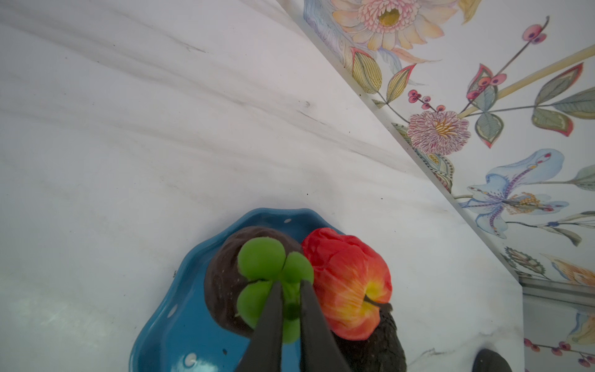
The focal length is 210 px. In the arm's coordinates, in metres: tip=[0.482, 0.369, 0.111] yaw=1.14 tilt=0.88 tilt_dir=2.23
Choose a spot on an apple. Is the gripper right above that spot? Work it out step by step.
Apple: pixel (348, 284)
Going straight down, the gripper lands at: (291, 296)
Gap right in the image: about 0.051 m
Gap up in the image: about -0.001 m
Image right, in the arm's axes = (cos(yaw), sin(yaw)) = (cos(1.14), sin(1.14)) = (0.418, 0.909)
Image up, in the arm's axes = (-sin(yaw), cos(yaw)) = (-0.909, 0.418)
Move = gap right * image right + gap up * image up = 0.051 * (0.418, 0.909) + (-0.001) * (-0.909, 0.418) = (0.022, 0.046) m
New position = tip + move = (0.482, 0.369) + (0.022, 0.046) = (0.504, 0.415) m
Distance to move = sqrt(0.022^2 + 0.046^2) = 0.051 m
Lined up (within 0.02 m)? 0.051 >= 0.02, so no
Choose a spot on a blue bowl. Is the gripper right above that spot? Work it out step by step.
Blue bowl: pixel (167, 335)
Going straight down, the gripper lands at: (291, 296)
Gap right in the image: about -0.046 m
Gap up in the image: about -0.029 m
Image right, in the arm's axes = (cos(yaw), sin(yaw)) = (cos(1.14), sin(1.14)) = (0.418, 0.909)
Image up, in the arm's axes = (-sin(yaw), cos(yaw)) = (-0.909, 0.418)
Move = gap right * image right + gap up * image up = -0.046 * (0.418, 0.909) + (-0.029) * (-0.909, 0.418) = (0.007, -0.054) m
New position = tip + move = (0.482, 0.369) + (0.007, -0.054) = (0.489, 0.315) m
Distance to move = sqrt(0.007^2 + (-0.054)^2) = 0.054 m
Lined up (within 0.02 m)? 0.054 >= 0.02, so no
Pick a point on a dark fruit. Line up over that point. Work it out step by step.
Dark fruit: pixel (222, 284)
Going straight down, the gripper lands at: (291, 296)
Gap right in the image: about -0.027 m
Gap up in the image: about 0.004 m
Image right, in the arm's axes = (cos(yaw), sin(yaw)) = (cos(1.14), sin(1.14)) = (0.418, 0.909)
Image up, in the arm's axes = (-sin(yaw), cos(yaw)) = (-0.909, 0.418)
Move = gap right * image right + gap up * image up = -0.027 * (0.418, 0.909) + 0.004 * (-0.909, 0.418) = (-0.015, -0.023) m
New position = tip + move = (0.482, 0.369) + (-0.015, -0.023) = (0.467, 0.346) m
Distance to move = sqrt((-0.015)^2 + (-0.023)^2) = 0.027 m
Lined up before the move (within 0.02 m)? 0.027 >= 0.02, so no
